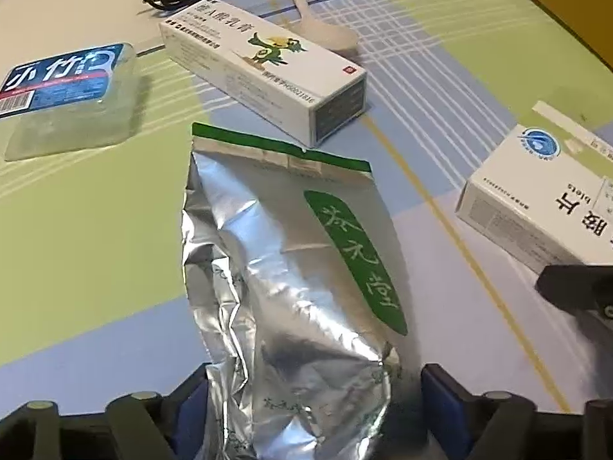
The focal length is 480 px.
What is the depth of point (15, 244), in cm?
19.7
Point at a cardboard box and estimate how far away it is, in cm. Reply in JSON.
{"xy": [308, 90], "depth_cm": 20.7}
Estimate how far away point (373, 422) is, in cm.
11.5
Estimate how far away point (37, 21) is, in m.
0.29
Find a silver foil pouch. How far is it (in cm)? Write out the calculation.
Location: (291, 250)
Opposite edges: (195, 318), (406, 311)
Span in the image = √((406 - 195)² + (318 - 311)²) = 211 px
Actual span ≈ 6.4 cm
Distance = focal length · actual span / span in the image = 480 · 6.4 / 211 = 14.6 cm
